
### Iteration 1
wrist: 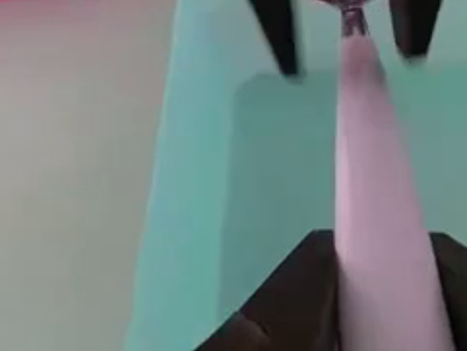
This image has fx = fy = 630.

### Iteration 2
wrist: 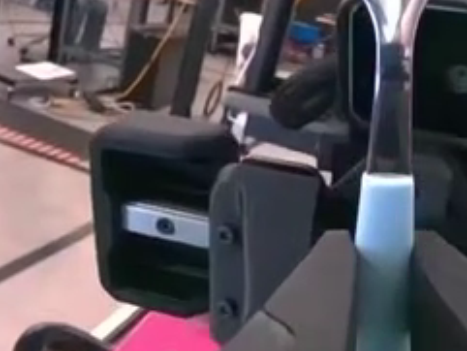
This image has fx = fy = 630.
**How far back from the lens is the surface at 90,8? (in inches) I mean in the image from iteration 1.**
14.4

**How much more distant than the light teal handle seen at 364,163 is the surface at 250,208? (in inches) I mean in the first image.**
6.8


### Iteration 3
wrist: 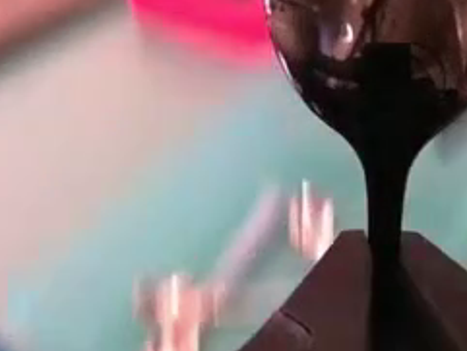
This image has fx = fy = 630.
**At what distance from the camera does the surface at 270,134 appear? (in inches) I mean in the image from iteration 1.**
11.6


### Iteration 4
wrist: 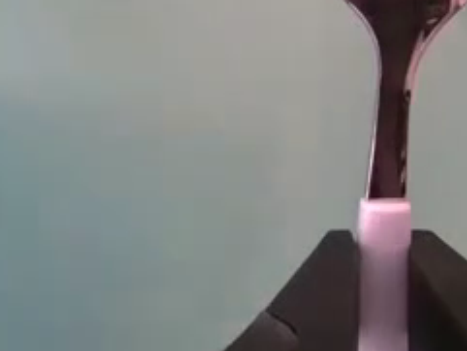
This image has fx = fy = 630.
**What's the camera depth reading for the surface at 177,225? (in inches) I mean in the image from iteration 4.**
7.4

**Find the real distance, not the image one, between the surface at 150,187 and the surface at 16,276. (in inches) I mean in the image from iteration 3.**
4.2

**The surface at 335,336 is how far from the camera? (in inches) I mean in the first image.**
3.2

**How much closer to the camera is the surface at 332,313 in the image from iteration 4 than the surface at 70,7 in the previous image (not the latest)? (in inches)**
23.4

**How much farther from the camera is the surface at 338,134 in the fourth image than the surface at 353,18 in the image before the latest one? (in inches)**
3.6

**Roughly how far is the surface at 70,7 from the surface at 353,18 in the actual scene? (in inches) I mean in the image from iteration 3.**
24.8

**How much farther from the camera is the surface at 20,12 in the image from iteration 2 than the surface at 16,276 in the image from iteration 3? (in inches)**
178.6

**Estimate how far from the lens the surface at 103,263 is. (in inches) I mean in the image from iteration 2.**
8.2

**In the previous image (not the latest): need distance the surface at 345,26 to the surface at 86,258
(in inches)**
14.6

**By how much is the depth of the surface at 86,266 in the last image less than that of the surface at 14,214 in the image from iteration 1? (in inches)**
4.3

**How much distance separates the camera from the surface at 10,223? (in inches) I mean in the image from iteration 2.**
106.0

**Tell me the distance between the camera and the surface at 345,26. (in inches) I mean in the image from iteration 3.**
3.4

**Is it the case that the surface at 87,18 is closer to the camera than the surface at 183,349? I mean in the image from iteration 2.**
No.

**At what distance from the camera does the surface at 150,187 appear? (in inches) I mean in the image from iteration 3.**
18.6

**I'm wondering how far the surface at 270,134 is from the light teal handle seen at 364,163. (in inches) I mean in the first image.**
7.6

